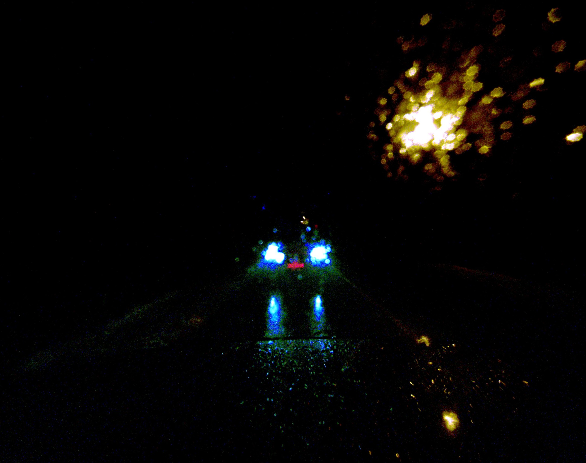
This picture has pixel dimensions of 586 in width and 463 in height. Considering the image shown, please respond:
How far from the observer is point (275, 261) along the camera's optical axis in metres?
6.58

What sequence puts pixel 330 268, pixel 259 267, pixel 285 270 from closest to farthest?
pixel 285 270 → pixel 330 268 → pixel 259 267

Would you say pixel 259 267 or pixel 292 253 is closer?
pixel 292 253

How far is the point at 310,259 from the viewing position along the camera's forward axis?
645 cm

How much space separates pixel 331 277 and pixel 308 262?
4.49 ft

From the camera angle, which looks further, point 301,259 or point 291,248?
point 291,248

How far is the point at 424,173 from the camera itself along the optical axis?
11706mm

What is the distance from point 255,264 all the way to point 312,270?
494 centimetres

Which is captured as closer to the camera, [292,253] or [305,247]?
[292,253]

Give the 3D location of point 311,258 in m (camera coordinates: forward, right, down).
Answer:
(6.41, 0.54, 0.77)

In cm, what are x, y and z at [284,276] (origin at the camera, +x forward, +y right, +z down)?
(630, -29, 132)

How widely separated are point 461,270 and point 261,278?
7.91m

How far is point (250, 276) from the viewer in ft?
25.4

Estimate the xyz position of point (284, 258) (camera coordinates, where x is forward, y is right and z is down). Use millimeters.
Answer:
(6295, -304, 771)

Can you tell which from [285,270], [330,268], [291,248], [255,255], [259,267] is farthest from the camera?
[255,255]

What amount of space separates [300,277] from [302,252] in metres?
0.79

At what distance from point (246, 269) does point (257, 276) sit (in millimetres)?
1811

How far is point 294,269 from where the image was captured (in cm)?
618

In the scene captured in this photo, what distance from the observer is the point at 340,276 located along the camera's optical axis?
7.33 meters

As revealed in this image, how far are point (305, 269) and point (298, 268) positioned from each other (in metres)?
0.23

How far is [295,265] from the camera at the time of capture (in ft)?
20.6

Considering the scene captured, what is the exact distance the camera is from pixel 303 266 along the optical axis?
624 centimetres

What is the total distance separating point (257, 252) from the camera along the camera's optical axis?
53.8 ft
